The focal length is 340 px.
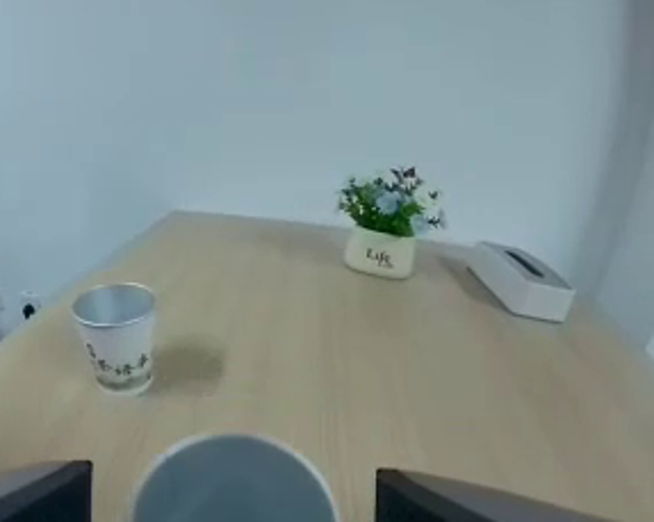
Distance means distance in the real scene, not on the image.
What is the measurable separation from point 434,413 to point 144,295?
30.0 cm

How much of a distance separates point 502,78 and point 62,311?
101.0 centimetres

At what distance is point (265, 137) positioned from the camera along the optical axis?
2.657 feet

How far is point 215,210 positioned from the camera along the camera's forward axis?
0.860 m

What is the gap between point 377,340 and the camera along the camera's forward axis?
17.13 inches

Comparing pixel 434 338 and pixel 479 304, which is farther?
pixel 479 304

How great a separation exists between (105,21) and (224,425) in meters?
0.961

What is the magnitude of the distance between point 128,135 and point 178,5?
1.132ft

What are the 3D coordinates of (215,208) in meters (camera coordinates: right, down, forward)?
(-0.282, -0.141, 0.858)

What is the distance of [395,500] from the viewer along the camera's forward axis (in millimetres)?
71

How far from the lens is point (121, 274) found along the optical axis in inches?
18.46

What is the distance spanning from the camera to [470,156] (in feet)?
2.822

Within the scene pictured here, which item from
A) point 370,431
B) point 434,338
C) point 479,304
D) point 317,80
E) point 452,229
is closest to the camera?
point 370,431

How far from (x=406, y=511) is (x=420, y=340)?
40.4 cm

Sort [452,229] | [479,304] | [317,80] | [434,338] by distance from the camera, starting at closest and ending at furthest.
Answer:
1. [434,338]
2. [479,304]
3. [317,80]
4. [452,229]

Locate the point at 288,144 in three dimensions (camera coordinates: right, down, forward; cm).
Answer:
(-8.4, -28.0, 82.0)

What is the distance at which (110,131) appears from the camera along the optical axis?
759 mm

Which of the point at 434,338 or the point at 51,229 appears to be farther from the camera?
the point at 51,229

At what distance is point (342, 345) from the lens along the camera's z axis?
1.345 ft

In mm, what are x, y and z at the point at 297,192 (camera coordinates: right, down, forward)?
(-70, -171, 862)

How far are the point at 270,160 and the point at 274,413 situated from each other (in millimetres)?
671

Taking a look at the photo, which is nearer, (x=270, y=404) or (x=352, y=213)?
(x=270, y=404)

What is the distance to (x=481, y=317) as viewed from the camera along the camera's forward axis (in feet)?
1.817
